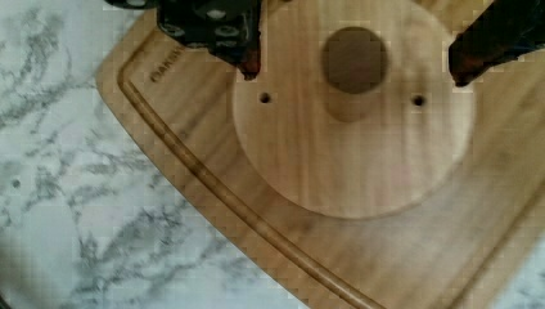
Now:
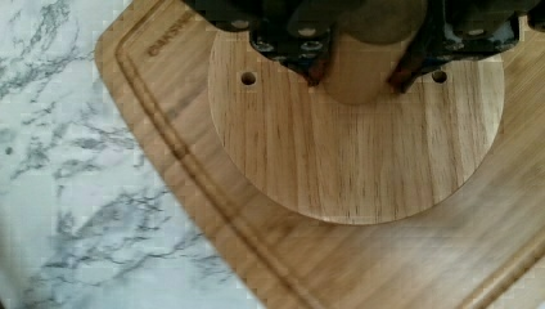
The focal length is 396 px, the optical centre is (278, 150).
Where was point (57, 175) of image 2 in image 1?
[71, 203]
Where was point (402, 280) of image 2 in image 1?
[411, 257]
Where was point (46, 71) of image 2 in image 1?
[43, 101]
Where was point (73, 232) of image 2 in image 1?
[98, 255]
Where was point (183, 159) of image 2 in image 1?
[199, 174]
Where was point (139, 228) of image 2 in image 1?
[163, 243]
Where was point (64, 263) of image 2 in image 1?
[94, 286]
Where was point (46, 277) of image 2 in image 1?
[77, 302]
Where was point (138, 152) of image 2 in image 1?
[151, 172]
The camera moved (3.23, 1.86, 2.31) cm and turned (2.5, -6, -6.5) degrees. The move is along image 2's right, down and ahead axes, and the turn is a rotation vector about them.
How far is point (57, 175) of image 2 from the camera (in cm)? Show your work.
Match in image 1: (71, 203)
Lens distortion: small
Without the rotation = (71, 203) rotated by (-2.5, 6, 6.5) degrees = (115, 197)
Disparity in x = 115 - 57 = 58 px
Pixels from centre = 115 - 278 = -163 px
Depth = (focal length · move right - pixels from centre · move ahead) / disparity = (396 · 3.23 - (-163) · 2.31) / 58 = (1279.08 - (-376.53)) / 58 = 1655.61 / 58 = 28.5 cm
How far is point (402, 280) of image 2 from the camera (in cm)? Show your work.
Match in image 1: (411, 257)
Lens distortion: small
Without the rotation = (411, 257) rotated by (-2.5, 6, 6.5) degrees = (446, 298)
Disparity in x = 446 - 402 = 44 px
Pixels from centre = 446 - 278 = 168 px
Depth = (focal length · move right - pixels from centre · move ahead) / disparity = (396 · 3.23 - 168 · 2.31) / 44 = (1279.08 - 388.08) / 44 = 891 / 44 = 20.2 cm
